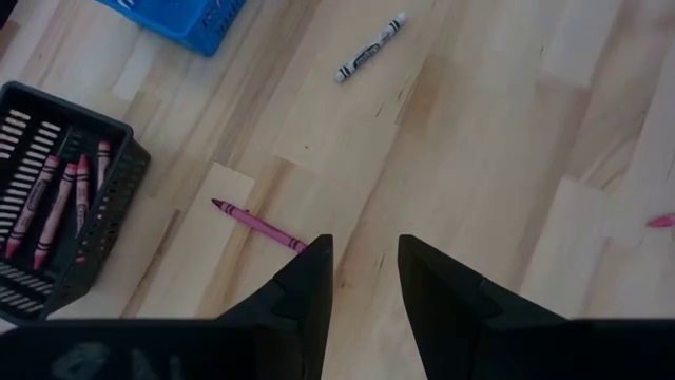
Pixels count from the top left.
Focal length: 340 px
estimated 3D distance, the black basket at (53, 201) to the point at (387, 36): 12.9 in
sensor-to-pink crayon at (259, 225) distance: 11.1 in
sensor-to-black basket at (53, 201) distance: 11.6 in
